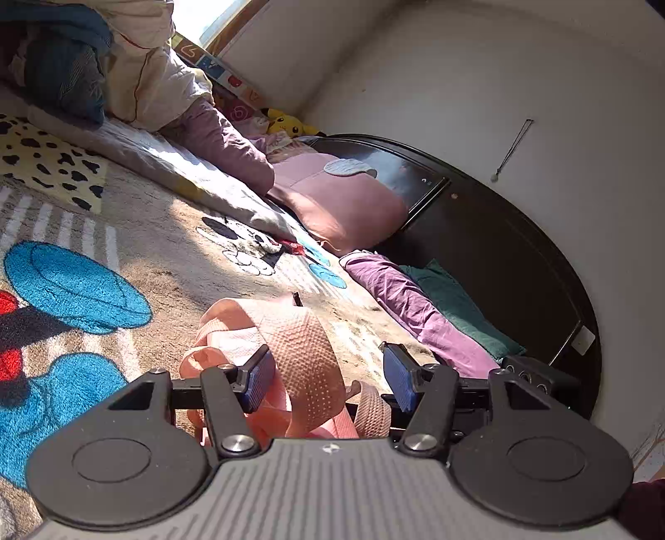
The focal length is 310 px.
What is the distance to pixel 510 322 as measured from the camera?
0.88 metres

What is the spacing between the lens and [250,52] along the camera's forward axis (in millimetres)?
1418

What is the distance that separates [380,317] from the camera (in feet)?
2.12

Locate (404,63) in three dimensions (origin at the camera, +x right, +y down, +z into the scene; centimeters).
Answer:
(44.8, -127.5, 149.6)

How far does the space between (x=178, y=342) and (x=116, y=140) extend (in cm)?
41.5

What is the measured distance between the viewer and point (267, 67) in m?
1.54

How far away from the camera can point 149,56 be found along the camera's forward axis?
22.82 inches

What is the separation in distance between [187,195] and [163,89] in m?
0.49

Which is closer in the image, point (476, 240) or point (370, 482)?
point (370, 482)

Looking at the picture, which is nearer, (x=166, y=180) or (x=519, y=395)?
(x=519, y=395)

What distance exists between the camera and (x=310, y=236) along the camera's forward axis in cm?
91.6

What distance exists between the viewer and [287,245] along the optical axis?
614 mm

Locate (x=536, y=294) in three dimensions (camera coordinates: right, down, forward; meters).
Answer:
(0.686, 0.056, 0.864)

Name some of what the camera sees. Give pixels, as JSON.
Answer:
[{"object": "pink bag", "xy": [290, 332]}]

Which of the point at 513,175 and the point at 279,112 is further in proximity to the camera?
the point at 279,112

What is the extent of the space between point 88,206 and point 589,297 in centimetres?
131.3

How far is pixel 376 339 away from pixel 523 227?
841 mm

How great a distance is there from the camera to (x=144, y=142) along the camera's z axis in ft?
1.73
